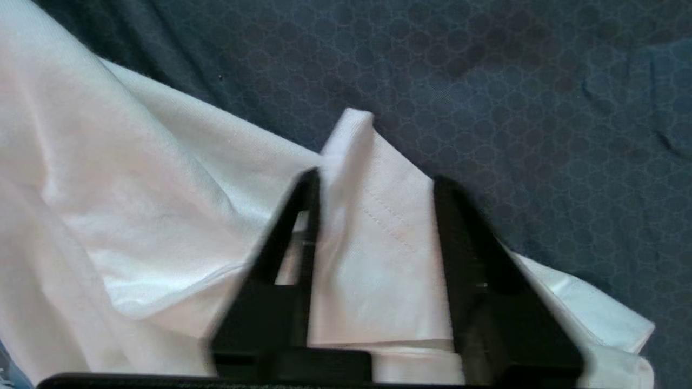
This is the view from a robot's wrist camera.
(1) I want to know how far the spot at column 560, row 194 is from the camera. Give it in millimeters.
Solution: 128 mm.
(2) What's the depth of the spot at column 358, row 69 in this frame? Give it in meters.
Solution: 0.122 m.
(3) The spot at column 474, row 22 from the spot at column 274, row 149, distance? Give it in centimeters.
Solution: 7.9 cm.
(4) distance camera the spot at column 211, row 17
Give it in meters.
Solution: 0.122 m.
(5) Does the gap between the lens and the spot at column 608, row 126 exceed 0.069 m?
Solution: Yep.
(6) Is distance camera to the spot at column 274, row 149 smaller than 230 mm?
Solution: Yep.
